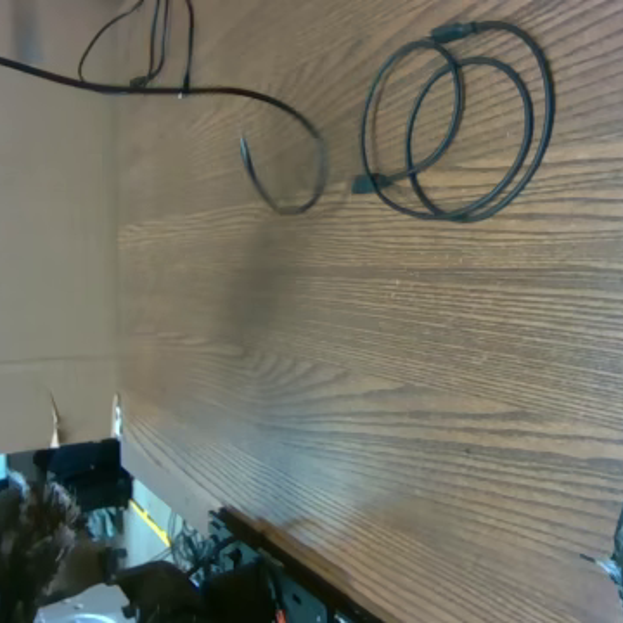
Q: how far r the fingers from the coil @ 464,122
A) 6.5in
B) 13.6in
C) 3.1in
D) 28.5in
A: B) 13.6in
